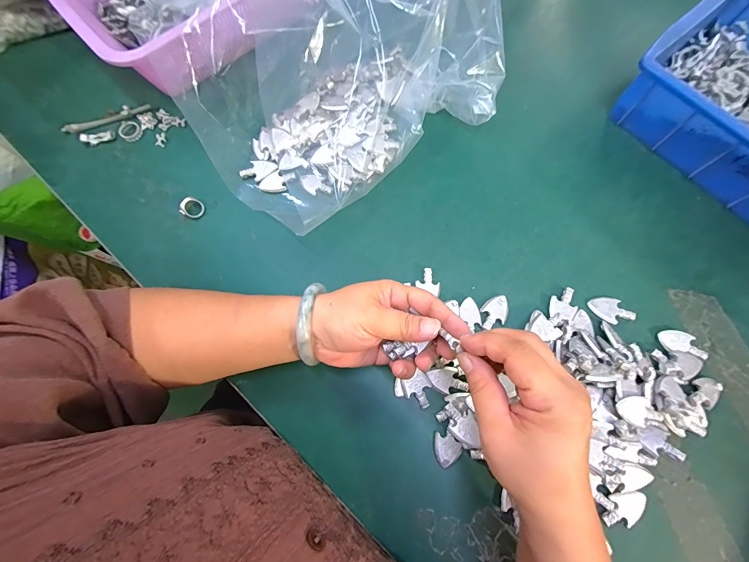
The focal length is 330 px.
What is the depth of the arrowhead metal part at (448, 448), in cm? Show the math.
Opposite edges: (447, 433), (447, 468)
True size ≈ 3.0 cm
Apparent size = 468 − 433 = 35 px
Distance from the camera = focal length × true size / apparent size = 330 × 3.0 / 35 = 28.3 cm
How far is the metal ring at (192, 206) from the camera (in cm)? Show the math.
Opposite edges: (180, 202), (205, 213)
True size ≈ 2.9 cm
Apparent size = √((205 − 180)² + (213 − 202)²) = 27 px
Distance from the camera = focal length × true size / apparent size = 330 × 2.9 / 27 = 35.4 cm
